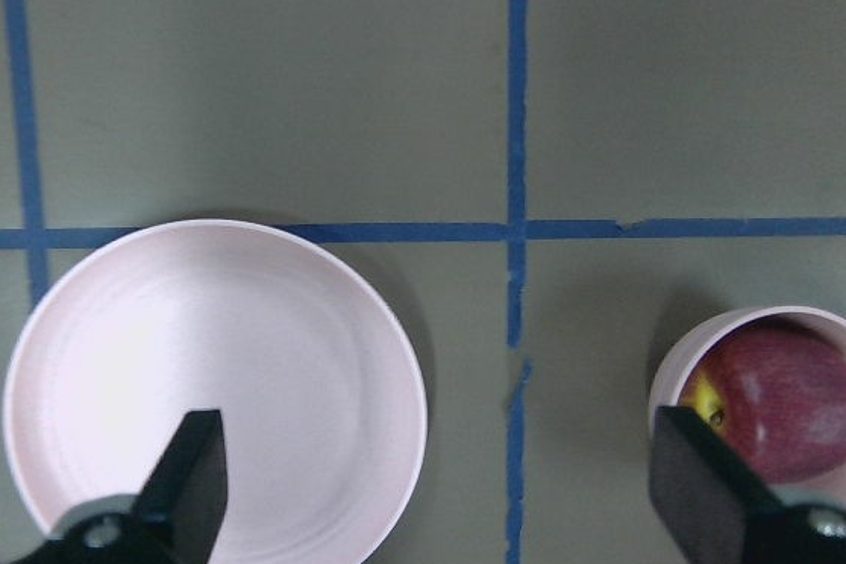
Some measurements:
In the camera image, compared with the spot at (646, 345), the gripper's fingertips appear lower.
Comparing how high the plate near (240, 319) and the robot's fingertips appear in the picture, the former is higher.
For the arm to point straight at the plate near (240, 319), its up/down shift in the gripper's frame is 2.5 cm down.
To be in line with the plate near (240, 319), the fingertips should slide 8.2 cm to the left.
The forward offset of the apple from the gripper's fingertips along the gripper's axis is 15.0 cm.
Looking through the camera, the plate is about 32.7 cm away.
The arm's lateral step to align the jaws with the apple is 15.8 cm to the right.
